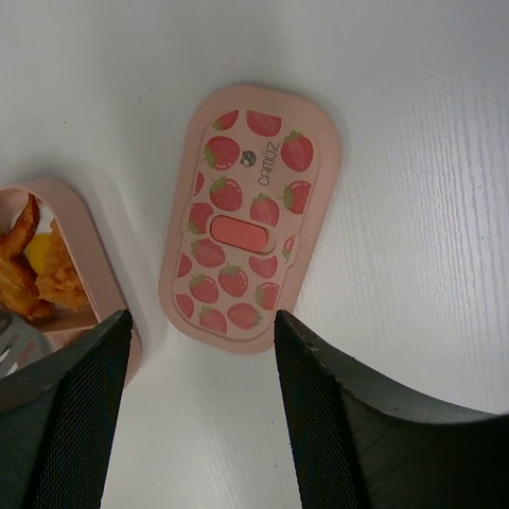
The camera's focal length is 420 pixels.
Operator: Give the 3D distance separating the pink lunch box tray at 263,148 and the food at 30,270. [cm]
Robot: Approx. 21.3 cm
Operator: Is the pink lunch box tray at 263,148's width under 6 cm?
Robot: No
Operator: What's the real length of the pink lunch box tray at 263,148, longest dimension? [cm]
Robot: Approx. 18.6 cm
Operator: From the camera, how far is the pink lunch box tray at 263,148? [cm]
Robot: Approx. 26.5 cm
